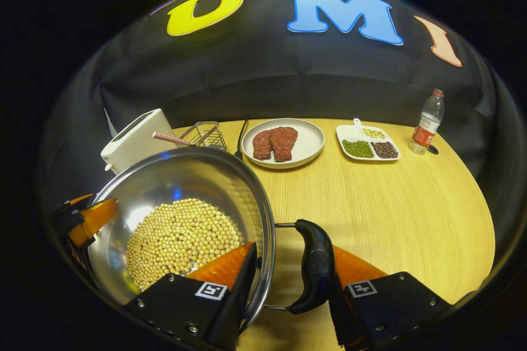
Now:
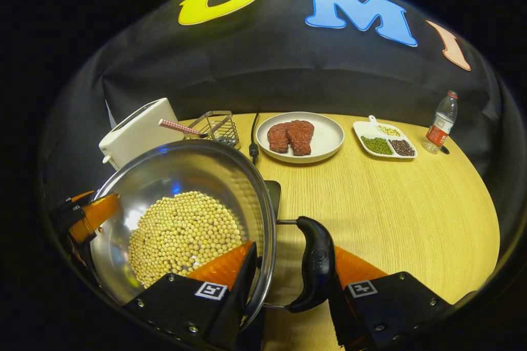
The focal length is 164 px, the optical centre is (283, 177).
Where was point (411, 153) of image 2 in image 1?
[393, 155]
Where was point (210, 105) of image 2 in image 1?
[202, 114]
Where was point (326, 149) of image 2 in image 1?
[306, 154]
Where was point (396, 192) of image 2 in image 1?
[374, 195]
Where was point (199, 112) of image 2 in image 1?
[192, 120]
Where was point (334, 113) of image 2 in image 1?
[318, 118]
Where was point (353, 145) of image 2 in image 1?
[335, 149]
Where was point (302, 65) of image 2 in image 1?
[286, 73]
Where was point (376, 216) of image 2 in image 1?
[350, 218]
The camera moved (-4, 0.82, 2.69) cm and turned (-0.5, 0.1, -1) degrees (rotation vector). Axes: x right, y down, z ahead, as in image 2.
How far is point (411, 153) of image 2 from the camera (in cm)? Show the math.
Same point in image 1: (393, 155)
Lens distortion: too large to triangulate
Depth ≈ 31.3 cm
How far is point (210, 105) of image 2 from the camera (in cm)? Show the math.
Same point in image 1: (202, 114)
Lens distortion: too large to triangulate
Depth ≈ 46.7 cm
